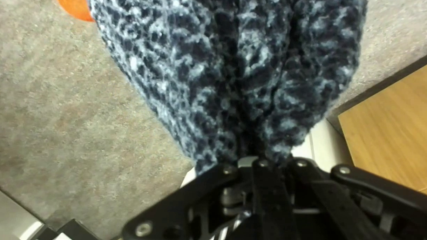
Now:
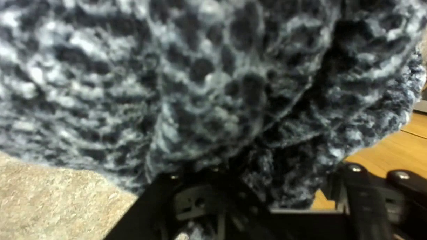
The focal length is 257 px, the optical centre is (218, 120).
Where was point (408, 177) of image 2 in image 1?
on the gripper
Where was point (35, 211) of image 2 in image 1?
[129, 93]
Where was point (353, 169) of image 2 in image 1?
on the gripper
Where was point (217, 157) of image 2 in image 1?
on the gripper
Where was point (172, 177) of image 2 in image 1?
on the gripper
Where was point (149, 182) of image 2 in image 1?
on the gripper
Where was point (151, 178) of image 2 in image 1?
on the gripper
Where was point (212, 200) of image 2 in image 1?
on the gripper
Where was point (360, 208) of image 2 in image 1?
on the gripper
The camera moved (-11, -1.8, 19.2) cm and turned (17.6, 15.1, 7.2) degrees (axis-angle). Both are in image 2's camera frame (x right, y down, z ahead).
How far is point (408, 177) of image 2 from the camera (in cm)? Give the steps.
In image 1: it moves with the camera, so can't triangulate
Depth by eye ≈ 11.3 cm
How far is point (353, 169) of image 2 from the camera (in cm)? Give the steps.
In image 1: it moves with the camera, so can't triangulate
Depth by eye ≈ 12.2 cm
